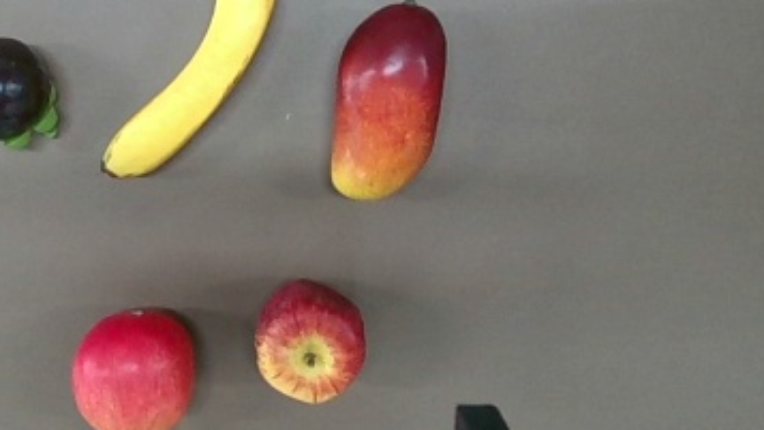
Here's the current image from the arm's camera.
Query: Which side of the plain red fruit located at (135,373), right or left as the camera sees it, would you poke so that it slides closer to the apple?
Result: left
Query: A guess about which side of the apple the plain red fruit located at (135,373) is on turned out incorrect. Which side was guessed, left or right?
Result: right
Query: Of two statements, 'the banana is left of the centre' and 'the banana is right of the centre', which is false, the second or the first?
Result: the second
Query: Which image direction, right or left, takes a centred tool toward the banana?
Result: left
